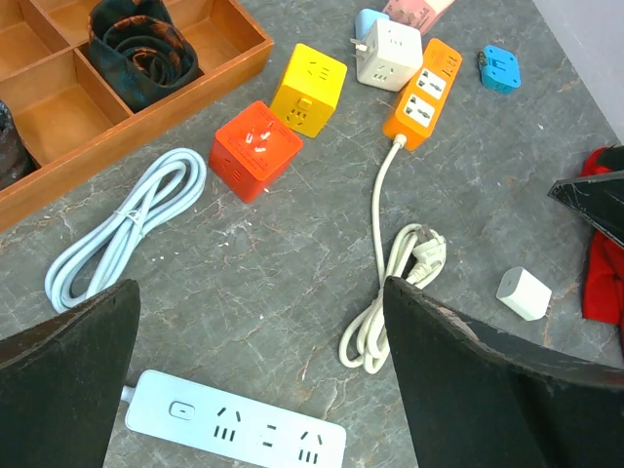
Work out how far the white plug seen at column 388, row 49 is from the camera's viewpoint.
approx. 0.468 meters
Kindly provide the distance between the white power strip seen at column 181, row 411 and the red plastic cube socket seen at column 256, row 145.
approx. 0.225 meters
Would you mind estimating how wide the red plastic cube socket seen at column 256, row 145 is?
approx. 0.077 meters
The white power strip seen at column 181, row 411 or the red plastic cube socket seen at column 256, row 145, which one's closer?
the white power strip
